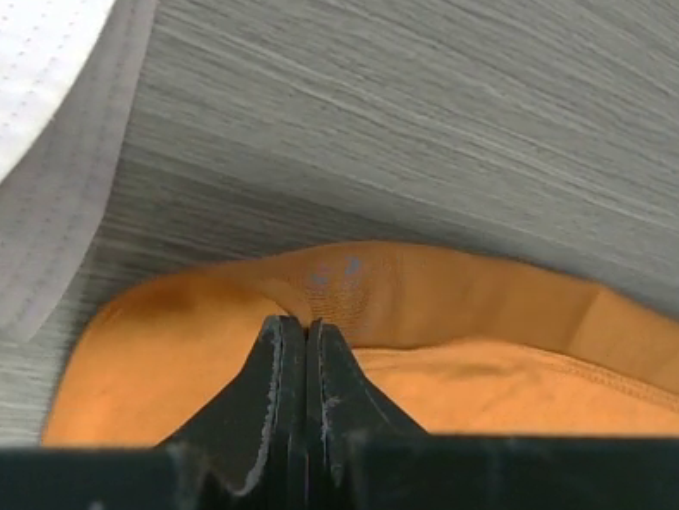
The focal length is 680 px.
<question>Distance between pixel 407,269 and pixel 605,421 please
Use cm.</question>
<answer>Around 14.6 cm.</answer>
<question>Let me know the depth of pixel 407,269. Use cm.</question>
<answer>Around 25.7 cm.</answer>
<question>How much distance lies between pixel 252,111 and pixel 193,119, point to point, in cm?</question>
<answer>Around 2.0 cm.</answer>
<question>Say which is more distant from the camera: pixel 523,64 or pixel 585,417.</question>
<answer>Pixel 585,417.</answer>
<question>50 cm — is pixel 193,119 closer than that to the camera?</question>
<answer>Yes.</answer>
